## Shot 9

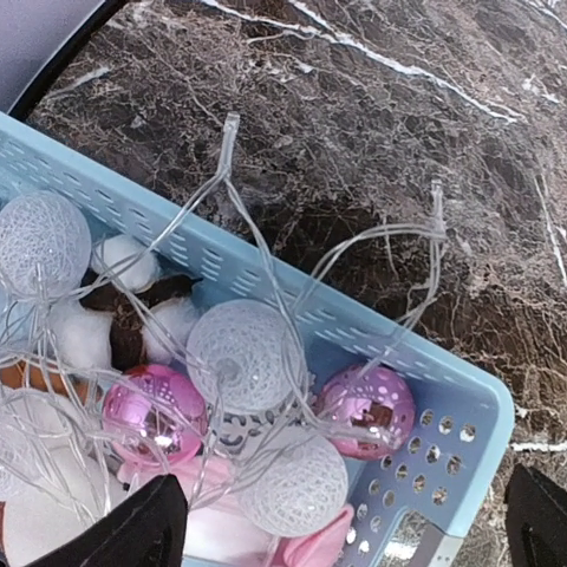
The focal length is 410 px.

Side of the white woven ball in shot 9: left.
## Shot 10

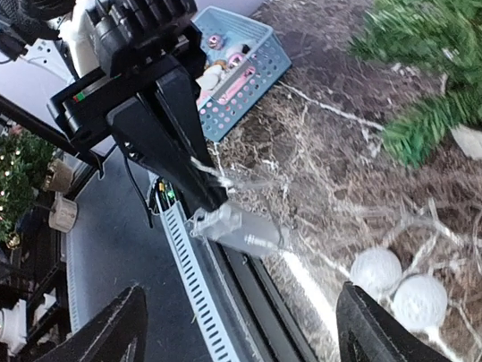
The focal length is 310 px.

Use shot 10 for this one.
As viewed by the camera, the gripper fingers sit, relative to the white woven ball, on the left.
